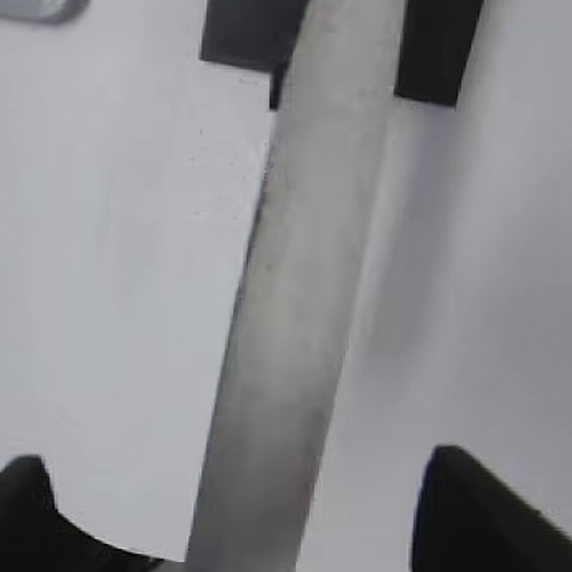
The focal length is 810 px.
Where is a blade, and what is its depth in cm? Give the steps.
Position in the image: (293, 346)
Edge pixels: (241, 284), (352, 307)
Size in the image = √((352 - 241)² + (307 - 284)²) = 113 px
Real size ≈ 1.8 cm
Distance from the camera = focal length × real size / size in the image = 810 × 1.8 / 113 = 12.9 cm
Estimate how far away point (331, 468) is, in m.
0.293
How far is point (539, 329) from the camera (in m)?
0.266
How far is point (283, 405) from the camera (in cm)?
12.5
